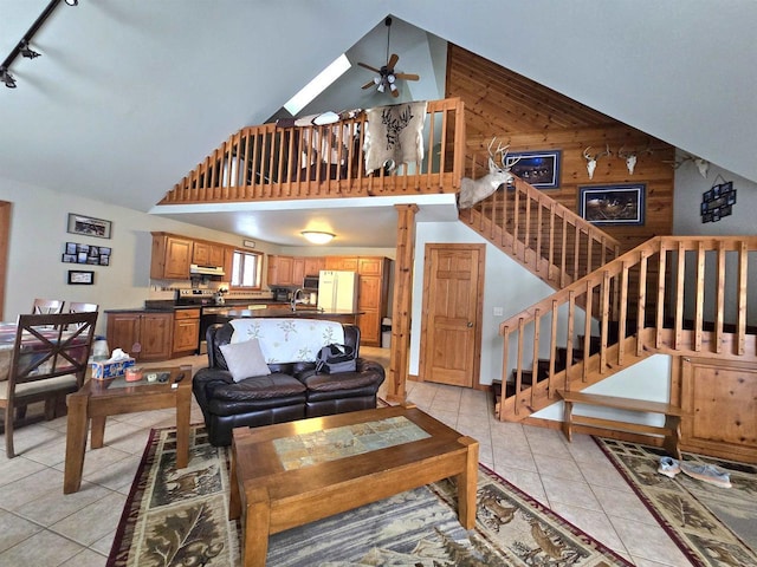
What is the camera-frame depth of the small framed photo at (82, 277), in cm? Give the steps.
Edges: (67, 277), (94, 278)
Physical size across the view: about 37.5 cm
Size in pixels = sqrt((94 - 67)^2 + (278 - 277)^2) = 27 px
Focal length: about 310 px
Depth = focal length * physical size / size in pixels = 310 * 37.5 / 27 = 430.6 cm
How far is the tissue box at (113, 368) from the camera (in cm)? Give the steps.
Edges: (91, 368), (134, 365)
Physical size across the view: about 31.2 cm
Size in pixels = sqrt((134 - 91)^2 + (368 - 365)^2) = 43 px
Depth = focal length * physical size / size in pixels = 310 * 31.2 / 43 = 224.9 cm
